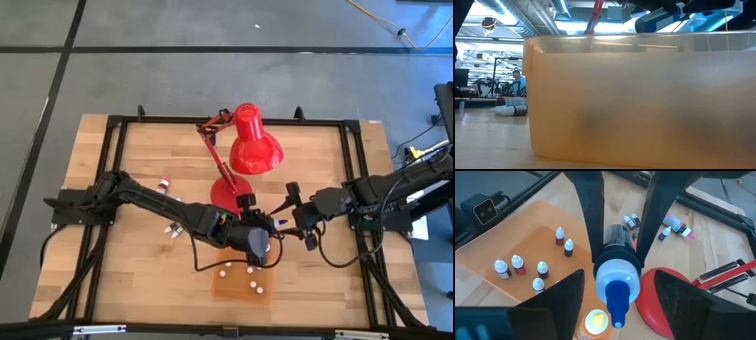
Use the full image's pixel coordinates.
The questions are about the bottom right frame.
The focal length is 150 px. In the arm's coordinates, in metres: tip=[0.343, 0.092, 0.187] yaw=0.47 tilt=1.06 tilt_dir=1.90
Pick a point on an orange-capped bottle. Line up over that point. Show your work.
Orange-capped bottle: at (593, 321)
Where the gripper would land: (619, 281)
Error right in the image: about -0.001 m
Error up in the image: about -0.003 m
Image right, in the arm's axes = (cos(yaw), sin(yaw)) = (cos(0.47), sin(0.47)) = (0.892, 0.453)
Image up, in the arm's axes = (-sin(yaw), cos(yaw)) = (-0.453, 0.892)
Move = error right * image right + error up * image up = -0.001 * (0.892, 0.453) + (-0.003) * (-0.453, 0.892) = (0.000, -0.003) m
Target = tip + move = (0.343, 0.092) + (0.000, -0.003) = (0.343, 0.089) m
Distance to move = sqrt(0.000^2 + (-0.003)^2) = 0.003 m
Lined up to begin with (within 0.02 m)? 0.003 < 0.02, so yes
